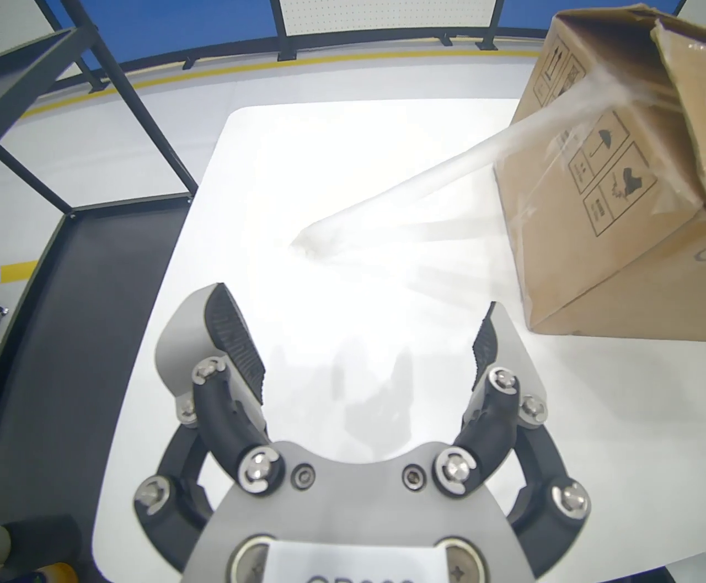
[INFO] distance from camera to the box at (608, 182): 16.4 cm
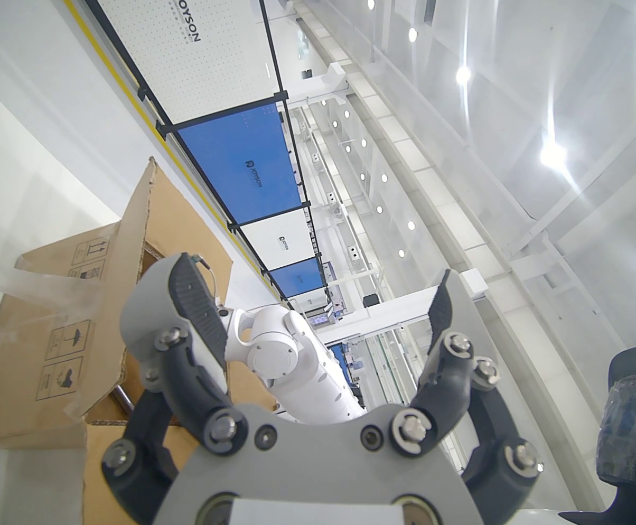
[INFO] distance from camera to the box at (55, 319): 25.1 cm
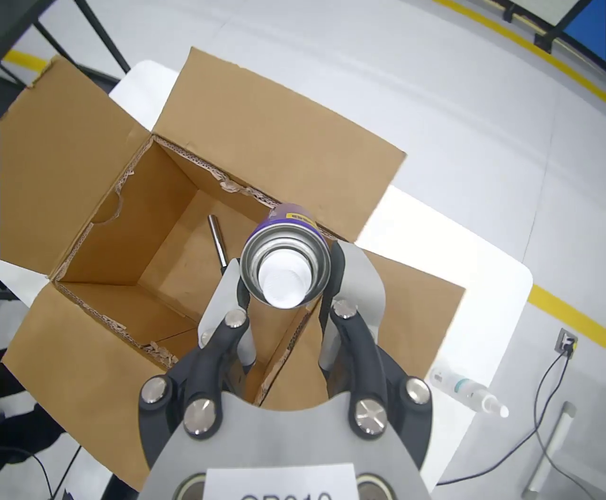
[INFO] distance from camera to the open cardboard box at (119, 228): 32.9 cm
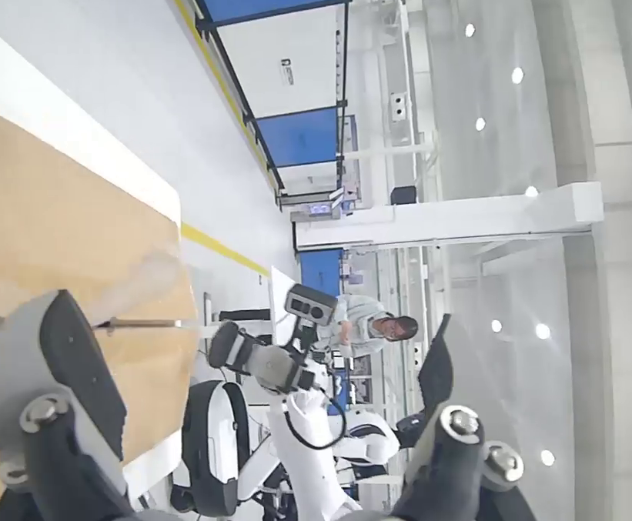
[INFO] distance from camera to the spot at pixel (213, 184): 289.0 cm
